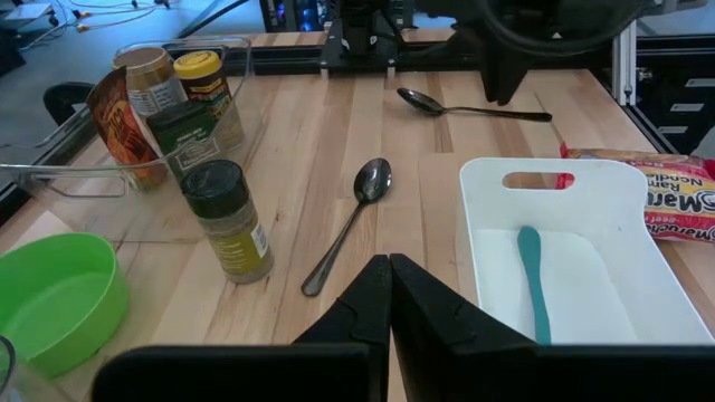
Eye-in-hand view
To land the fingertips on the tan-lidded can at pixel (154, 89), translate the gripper 23.9 cm to the left, 3.9 cm up and 32.0 cm forward.
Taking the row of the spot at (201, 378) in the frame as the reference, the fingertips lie above it.
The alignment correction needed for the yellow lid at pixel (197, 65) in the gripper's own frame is 18.5 cm to the left and 6.4 cm up.
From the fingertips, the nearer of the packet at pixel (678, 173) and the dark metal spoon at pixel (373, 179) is the dark metal spoon.
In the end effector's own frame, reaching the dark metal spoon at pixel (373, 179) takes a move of 0.3 cm to the right, 5.0 cm down and 27.1 cm forward.
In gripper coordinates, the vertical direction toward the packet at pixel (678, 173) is down.
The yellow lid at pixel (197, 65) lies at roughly 38.4 cm from the camera.
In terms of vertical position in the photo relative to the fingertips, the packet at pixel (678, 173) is further up.
